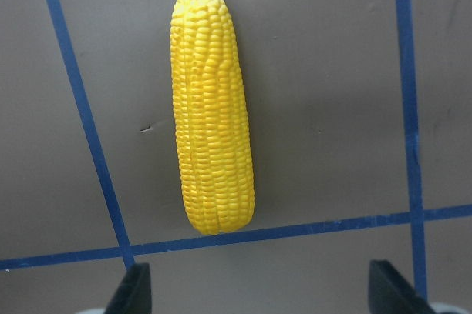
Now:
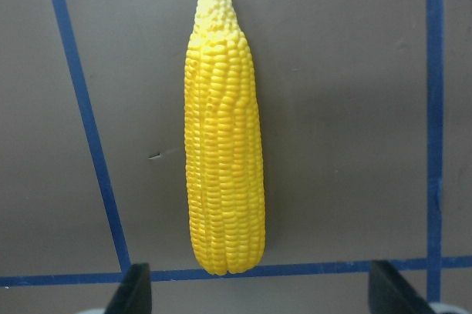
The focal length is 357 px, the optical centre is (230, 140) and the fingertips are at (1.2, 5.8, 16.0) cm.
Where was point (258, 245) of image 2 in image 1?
[248, 204]
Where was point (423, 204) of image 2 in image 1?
[402, 159]
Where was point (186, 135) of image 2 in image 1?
[174, 102]
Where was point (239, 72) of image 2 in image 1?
[221, 36]
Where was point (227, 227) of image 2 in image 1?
[217, 186]
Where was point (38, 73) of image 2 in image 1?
[31, 55]
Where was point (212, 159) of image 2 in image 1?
[199, 120]
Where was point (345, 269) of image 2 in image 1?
[334, 228]
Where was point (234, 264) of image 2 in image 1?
[226, 222]
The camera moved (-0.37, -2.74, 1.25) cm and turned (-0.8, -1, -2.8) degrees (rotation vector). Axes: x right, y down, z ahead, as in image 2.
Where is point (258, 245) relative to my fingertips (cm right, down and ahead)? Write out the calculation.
Match in image 1: (248, 204)
Lens distortion: small
Corrected for the turn = (248, 204) rotated by (0.8, 1, 2.8) degrees = (251, 200)
Shift in y = 200 - 245 = -45 px
Pixels from centre = 200 - 140 = 60 px
Depth = (focal length × move down - pixels from centre × move ahead) / shift = (357 × (-2.74) - 60 × 1.25) / (-45) = (-978.18 - 75) / (-45) = -1053.18 / (-45) = 23.4 cm
Right of the camera = (x - centre x) × depth / focal length = (258 - 230) × 23.4 / 357 = 1.8 cm
Down from the camera = (y - centre y) × depth / focal length = (245 - 140) × 23.4 / 357 = 6.9 cm
Offset = (right, down, depth) - fingertips = (1.8, 6.9, 23.4) - (1.2, 5.8, 16.0) = (0.6, 1.1, 7.4) cm
Between the fingers? no
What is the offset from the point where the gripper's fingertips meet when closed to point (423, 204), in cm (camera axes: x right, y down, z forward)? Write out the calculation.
Match in image 1: (402, 159)
Lens distortion: small
Corrected for the turn = (402, 159) rotated by (0.8, 1, 2.8) degrees = (409, 163)
Shift in y = 163 - 204 = -41 px
Pixels from centre = 163 - 140 = 23 px
Depth = (focal length × move down - pixels from centre × move ahead) / shift = (357 × (-2.74) - 23 × 1.25) / (-41) = (-978.18 - 28.75) / (-41) = -1006.93 / (-41) = 24.6 cm
Right of the camera = (x - centre x) × depth / focal length = (423 - 230) × 24.6 / 357 = 13.3 cm
Down from the camera = (y - centre y) × depth / focal length = (204 - 140) × 24.6 / 357 = 4.4 cm
Offset = (right, down, depth) - fingertips = (13.3, 4.4, 24.6) - (1.2, 5.8, 16.0) = (12.1, -1.4, 8.6) cm
Between the fingers? no
